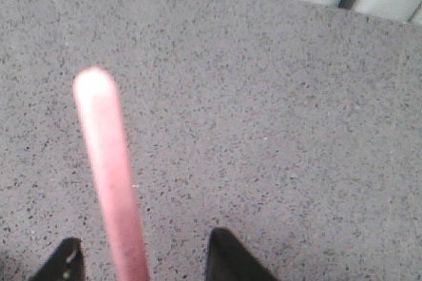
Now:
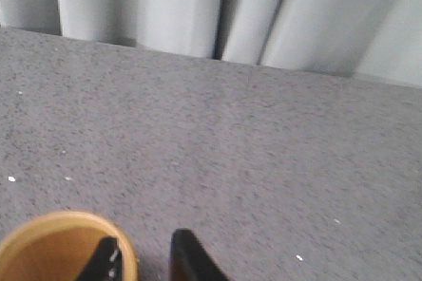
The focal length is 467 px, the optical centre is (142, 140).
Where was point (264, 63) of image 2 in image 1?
[421, 20]
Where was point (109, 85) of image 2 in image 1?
[194, 42]
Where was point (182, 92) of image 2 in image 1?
[301, 59]
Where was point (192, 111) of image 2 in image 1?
[316, 91]
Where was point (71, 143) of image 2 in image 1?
[139, 130]
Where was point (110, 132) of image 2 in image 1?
[195, 116]
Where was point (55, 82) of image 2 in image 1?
[116, 30]
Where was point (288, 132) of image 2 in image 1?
out of view
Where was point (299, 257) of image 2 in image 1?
out of view
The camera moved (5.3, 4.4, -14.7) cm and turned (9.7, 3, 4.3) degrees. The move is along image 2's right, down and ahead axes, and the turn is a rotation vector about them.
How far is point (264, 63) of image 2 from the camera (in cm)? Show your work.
Same point in image 1: (421, 20)
Lens distortion: small
With the camera's turn undone = (421, 20) rotated by (-9.7, -3, -4.3) degrees = (375, 85)
Parallax in x = 375 - 264 = 111 px
Pixels from centre = 375 - 142 = 233 px
Depth = (focal length * move right - pixels from centre * move ahead) / parallax = (467 * 5.3 - 233 * (-14.7)) / 111 = (2475.1 - (-3425.1)) / 111 = 5900.2 / 111 = 53.2 cm
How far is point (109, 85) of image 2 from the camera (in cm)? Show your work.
Same point in image 1: (194, 42)
Lens distortion: small
With the camera's turn undone = (194, 42) rotated by (-9.7, -3, -4.3) degrees = (164, 120)
Parallax in x = 164 - 109 = 55 px
Pixels from centre = 164 - 142 = 22 px
Depth = (focal length * move right - pixels from centre * move ahead) / parallax = (467 * 5.3 - 22 * (-14.7)) / 55 = (2475.1 - (-323.4)) / 55 = 2798.5 / 55 = 50.9 cm
